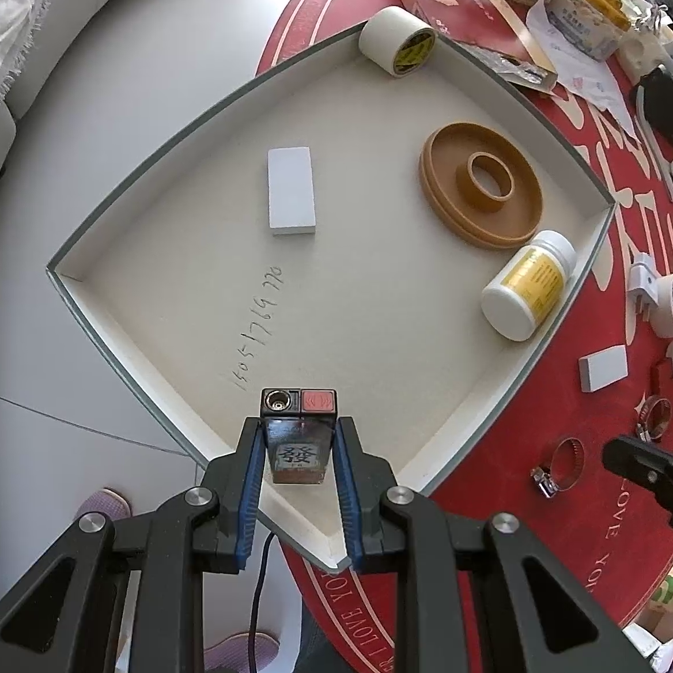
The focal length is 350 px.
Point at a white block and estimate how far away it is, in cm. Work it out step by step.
Pixel: (291, 203)
Opposite edges: (268, 191), (313, 189)
Size in pixels = sqrt((313 - 268)**2 + (191 - 189)**2) = 45 px
Actual size ~ 2.3 cm
Distance = focal length * actual size / size in pixels = 350 * 2.3 / 45 = 17.9 cm
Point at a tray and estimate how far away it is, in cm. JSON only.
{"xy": [176, 276], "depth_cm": 17.9}
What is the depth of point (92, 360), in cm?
60.7
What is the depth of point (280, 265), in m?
0.18
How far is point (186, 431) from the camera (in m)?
0.15
